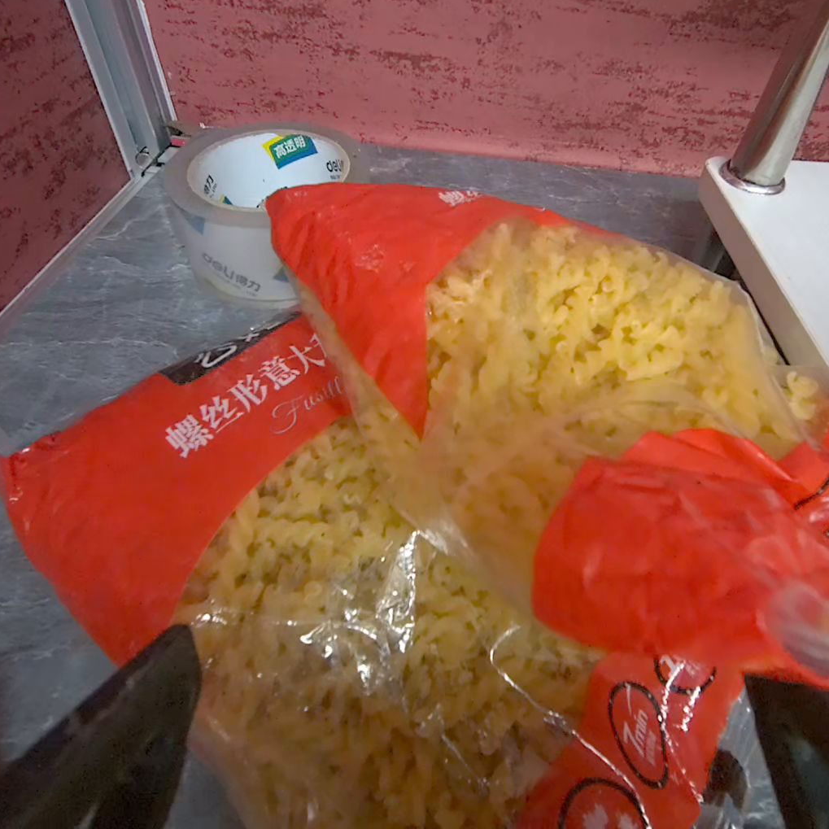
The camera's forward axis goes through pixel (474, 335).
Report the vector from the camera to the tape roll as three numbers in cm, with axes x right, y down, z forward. -13.7, -9.1, 31.1
